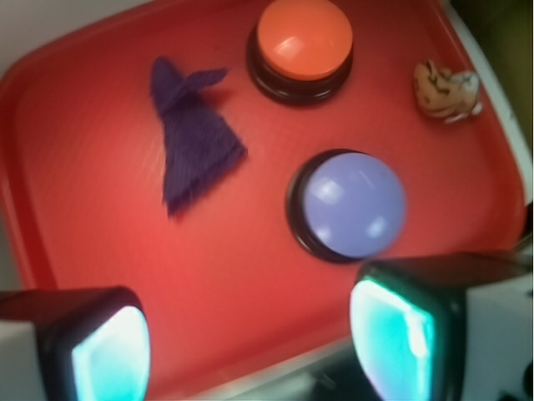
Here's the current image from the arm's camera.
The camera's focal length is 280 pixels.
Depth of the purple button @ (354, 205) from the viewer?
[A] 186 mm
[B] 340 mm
A
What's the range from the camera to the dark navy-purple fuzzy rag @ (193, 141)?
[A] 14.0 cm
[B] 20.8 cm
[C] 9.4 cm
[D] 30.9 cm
B
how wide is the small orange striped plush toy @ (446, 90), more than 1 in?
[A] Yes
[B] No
A
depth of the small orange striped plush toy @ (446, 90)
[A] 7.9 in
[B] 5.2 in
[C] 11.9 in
A
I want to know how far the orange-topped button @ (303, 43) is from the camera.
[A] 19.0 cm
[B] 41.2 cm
A
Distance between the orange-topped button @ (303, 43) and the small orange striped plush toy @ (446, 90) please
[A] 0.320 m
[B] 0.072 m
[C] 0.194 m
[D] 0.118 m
D
